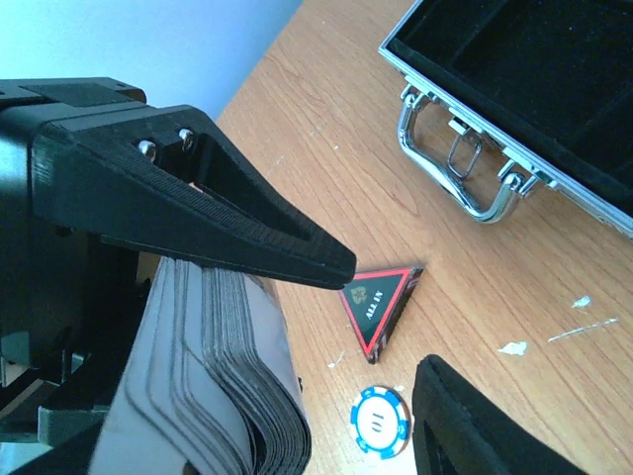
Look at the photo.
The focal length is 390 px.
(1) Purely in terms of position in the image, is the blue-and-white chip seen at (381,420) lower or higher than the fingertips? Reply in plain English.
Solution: The blue-and-white chip seen at (381,420) is lower in the image.
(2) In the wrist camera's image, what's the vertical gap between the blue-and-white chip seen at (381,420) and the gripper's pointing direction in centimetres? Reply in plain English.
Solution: Go 13.1 centimetres down.
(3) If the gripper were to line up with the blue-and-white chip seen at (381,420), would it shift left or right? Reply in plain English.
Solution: Hmm, right.
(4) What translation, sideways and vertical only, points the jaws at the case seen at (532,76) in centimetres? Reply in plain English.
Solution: Just 12.2 centimetres right and 5.2 centimetres up.
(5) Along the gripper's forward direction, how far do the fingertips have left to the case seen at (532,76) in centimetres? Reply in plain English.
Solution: Approx. 17.2 centimetres.
